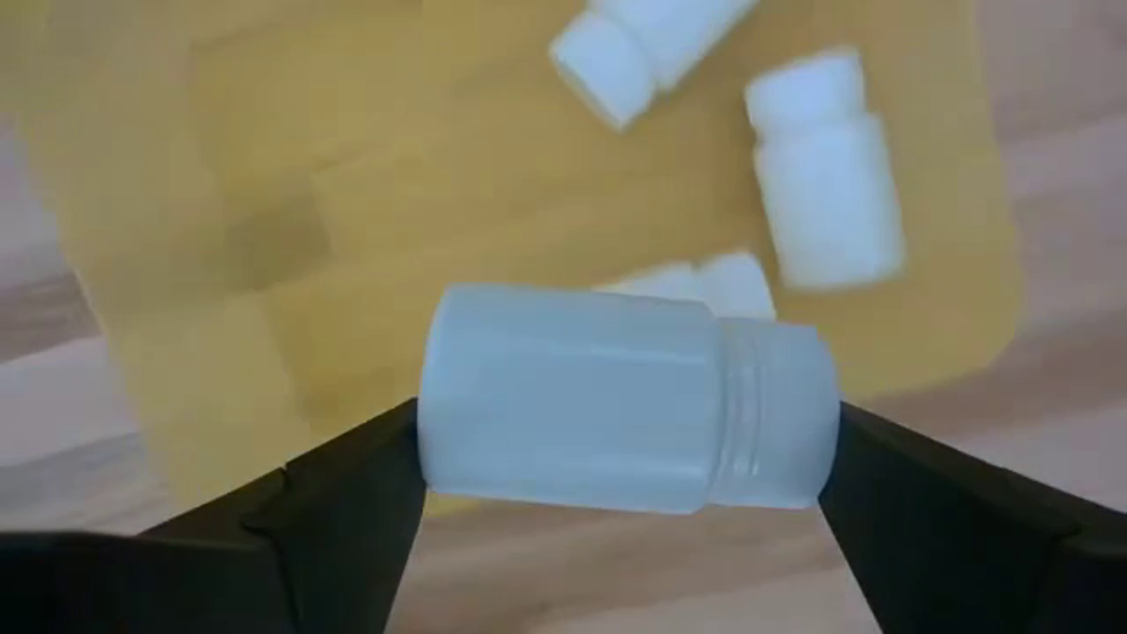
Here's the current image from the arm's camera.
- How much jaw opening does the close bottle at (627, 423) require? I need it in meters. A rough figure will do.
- Best guess: 0.04 m.
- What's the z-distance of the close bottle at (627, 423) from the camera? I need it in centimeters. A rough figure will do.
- The depth is 9 cm.
